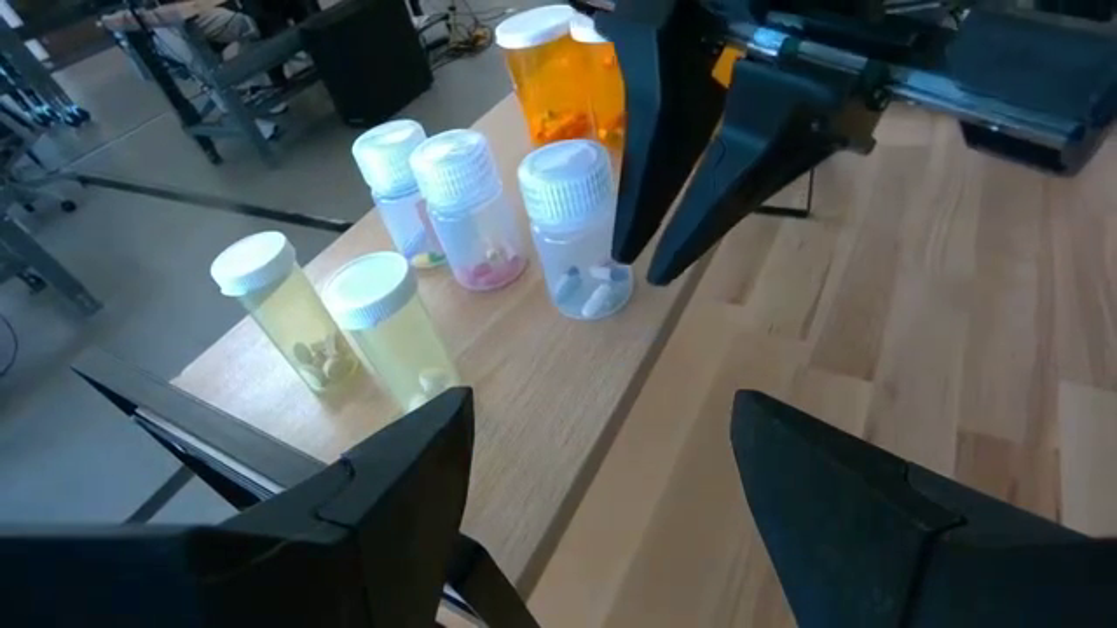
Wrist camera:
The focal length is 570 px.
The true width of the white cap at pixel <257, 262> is 2.6 centimetres.
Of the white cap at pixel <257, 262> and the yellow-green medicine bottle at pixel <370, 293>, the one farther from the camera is the white cap.
